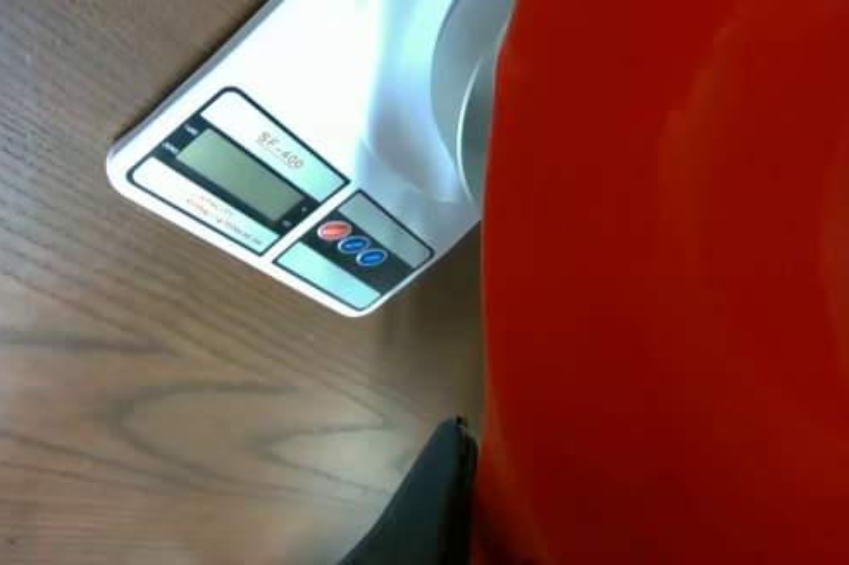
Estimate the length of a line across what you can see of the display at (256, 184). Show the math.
Actual size ~ 4.9 cm
Edges: (192, 143), (292, 207)
Apparent size = sqrt((292 - 192)**2 + (207 - 143)**2) = 119 px
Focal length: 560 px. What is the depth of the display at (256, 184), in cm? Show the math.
Depth = focal length * actual size / apparent size = 560 * 4.9 / 119 = 23.1 cm
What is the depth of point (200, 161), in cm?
21.5
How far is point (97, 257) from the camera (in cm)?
23.3
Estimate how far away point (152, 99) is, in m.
0.209
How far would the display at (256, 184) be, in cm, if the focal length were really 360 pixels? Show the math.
Depth = focal length * actual size / apparent size = 360 * 4.9 / 119 = 14.8 cm
